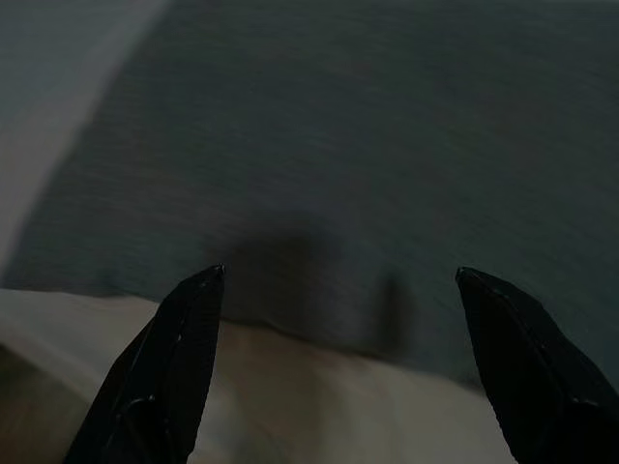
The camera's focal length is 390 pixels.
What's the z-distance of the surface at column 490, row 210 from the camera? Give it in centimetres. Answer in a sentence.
The z-distance from the camera to the surface at column 490, row 210 is 16.7 cm.
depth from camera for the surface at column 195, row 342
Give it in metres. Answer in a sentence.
The surface at column 195, row 342 lies at roughly 0.086 m from the camera.
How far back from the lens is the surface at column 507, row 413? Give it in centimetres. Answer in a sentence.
Along the camera's viewing axis, the surface at column 507, row 413 is 8.5 cm out.
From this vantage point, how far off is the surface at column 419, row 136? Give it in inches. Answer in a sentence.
From the lens, the surface at column 419, row 136 is about 7.2 in away.
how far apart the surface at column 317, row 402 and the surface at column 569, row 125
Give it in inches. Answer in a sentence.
A straight line from the surface at column 317, row 402 to the surface at column 569, row 125 would be 7.3 in long.
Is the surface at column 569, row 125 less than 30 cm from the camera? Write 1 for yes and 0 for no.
1
